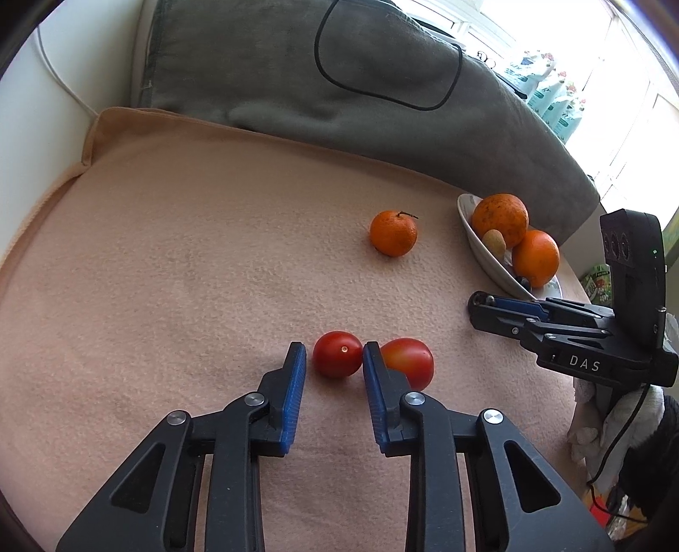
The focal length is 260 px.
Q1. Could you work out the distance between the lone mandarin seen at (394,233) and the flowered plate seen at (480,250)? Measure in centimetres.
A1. 9.9 cm

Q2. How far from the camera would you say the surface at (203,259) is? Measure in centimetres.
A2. 14.0 cm

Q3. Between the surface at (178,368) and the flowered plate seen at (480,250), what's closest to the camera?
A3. the surface at (178,368)

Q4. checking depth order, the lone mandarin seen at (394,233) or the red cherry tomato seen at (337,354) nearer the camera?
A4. the red cherry tomato

